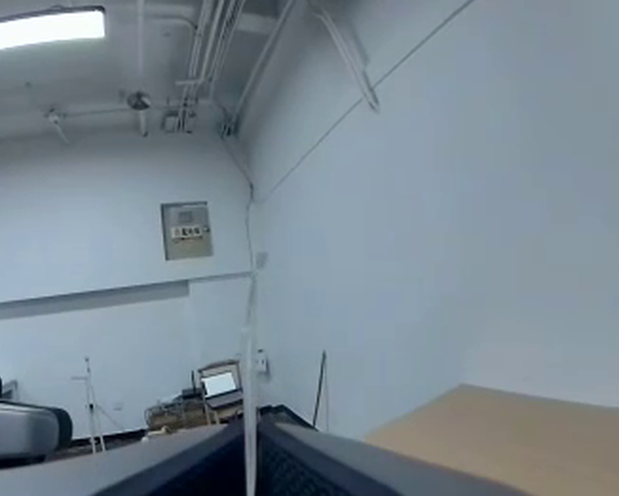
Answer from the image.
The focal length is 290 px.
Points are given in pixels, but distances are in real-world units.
Question: Could you work out the distance between point (327,246) and point (407,135)?
Answer: About 0.82 metres.

Question: What's the distance to point (327,246) from the camera position?
Answer: About 1.82 metres.

Question: In this image, which is closer: point (126,289) or point (321,111)?
Answer: Point (321,111).

